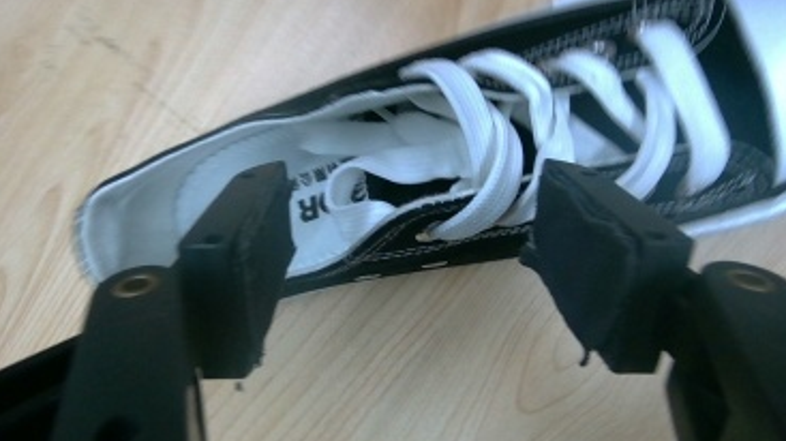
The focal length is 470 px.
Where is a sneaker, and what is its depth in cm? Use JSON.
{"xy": [658, 82], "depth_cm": 14.5}
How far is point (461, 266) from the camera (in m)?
0.185
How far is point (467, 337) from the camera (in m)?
0.186
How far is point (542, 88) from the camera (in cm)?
14.5
